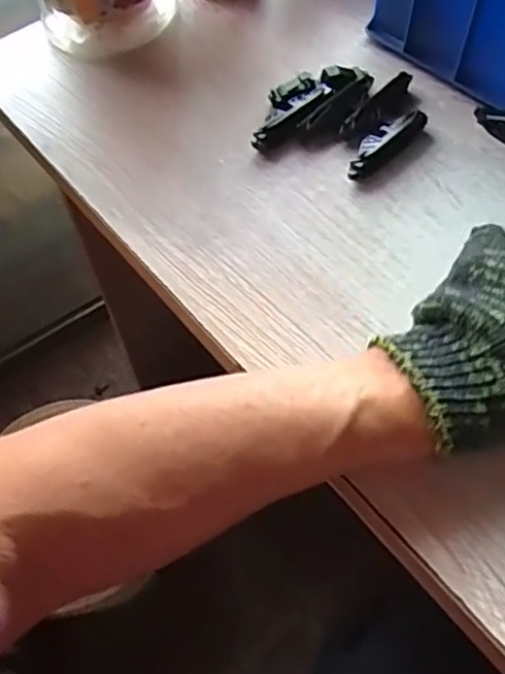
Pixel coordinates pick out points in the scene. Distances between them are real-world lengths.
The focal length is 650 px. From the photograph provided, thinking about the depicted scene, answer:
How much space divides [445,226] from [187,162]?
0.19m

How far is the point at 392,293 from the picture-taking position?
0.41 m

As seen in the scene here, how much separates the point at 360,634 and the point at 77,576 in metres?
0.39

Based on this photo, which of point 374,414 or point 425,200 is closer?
point 374,414

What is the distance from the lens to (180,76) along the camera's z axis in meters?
0.54

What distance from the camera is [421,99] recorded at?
492 mm

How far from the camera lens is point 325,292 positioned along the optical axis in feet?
1.37

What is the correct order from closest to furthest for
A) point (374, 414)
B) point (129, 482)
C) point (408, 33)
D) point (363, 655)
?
1. point (129, 482)
2. point (374, 414)
3. point (408, 33)
4. point (363, 655)

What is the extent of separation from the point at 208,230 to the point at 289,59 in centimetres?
18.9

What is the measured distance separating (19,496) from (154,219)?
0.735ft

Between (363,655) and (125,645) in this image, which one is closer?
(363,655)

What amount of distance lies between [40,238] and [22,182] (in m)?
0.13

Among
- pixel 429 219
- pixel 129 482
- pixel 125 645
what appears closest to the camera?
pixel 129 482

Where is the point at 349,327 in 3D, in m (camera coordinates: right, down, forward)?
(0.060, -0.006, 0.404)

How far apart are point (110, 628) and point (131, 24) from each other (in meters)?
0.75

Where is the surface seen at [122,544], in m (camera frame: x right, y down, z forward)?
(-0.058, 0.091, 0.303)

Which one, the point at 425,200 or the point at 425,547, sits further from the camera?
the point at 425,200

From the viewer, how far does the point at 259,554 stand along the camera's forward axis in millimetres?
980

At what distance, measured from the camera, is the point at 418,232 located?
0.44m

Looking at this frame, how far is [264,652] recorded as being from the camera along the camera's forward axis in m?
0.98

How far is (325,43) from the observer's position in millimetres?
539

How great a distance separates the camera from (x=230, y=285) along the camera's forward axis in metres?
0.42

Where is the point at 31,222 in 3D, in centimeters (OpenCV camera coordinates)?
(-44.9, -23.4, 131.8)
